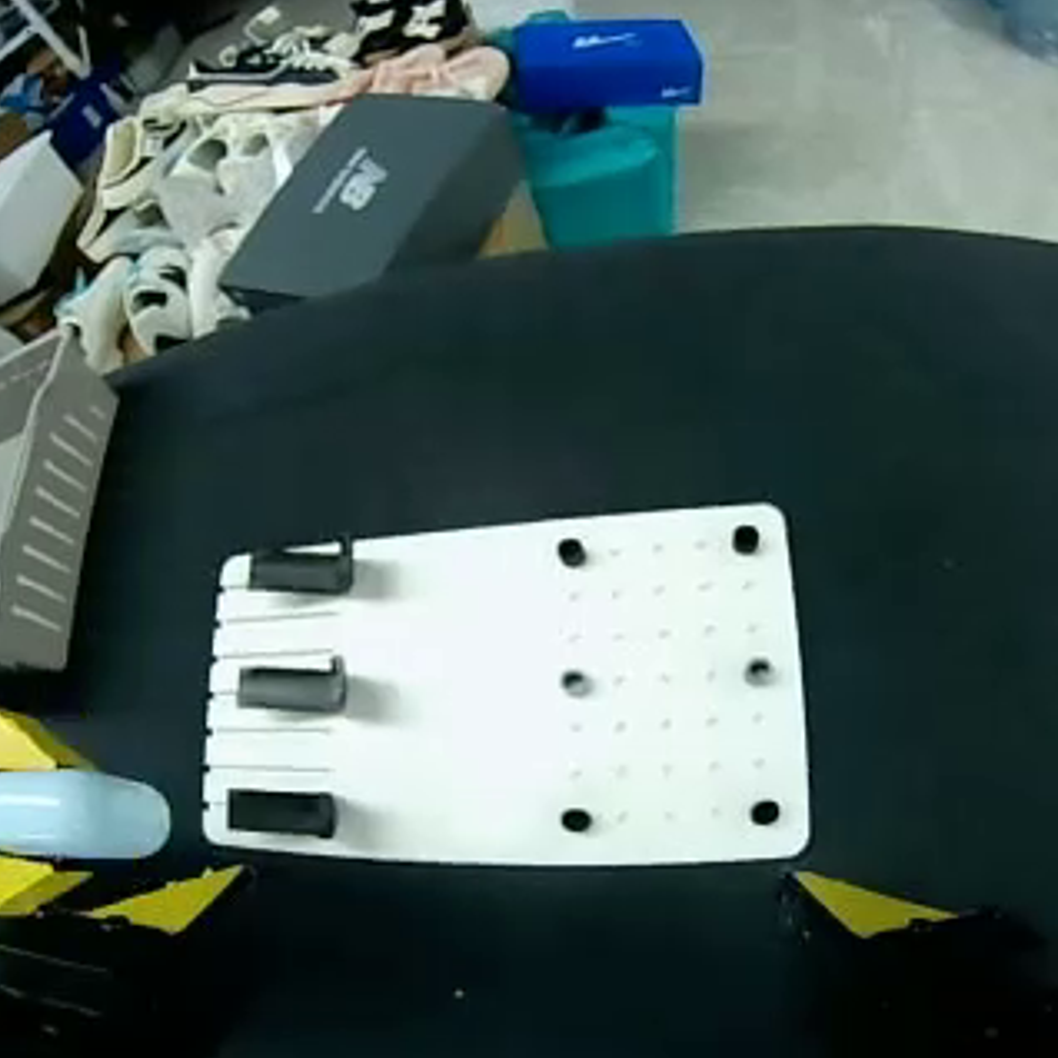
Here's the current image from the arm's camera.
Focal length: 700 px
Which would use up less space in a suitcase: the case seen at (81,816) or the board seen at (637,653)?
the case
Splitting the image down the middle, would the right piece hold more or less of the case seen at (81,816) than the left piece?
less
If you rescaled a life-size picture of the case seen at (81,816) to the real size of the board seen at (637,653), would it get smaller?
no
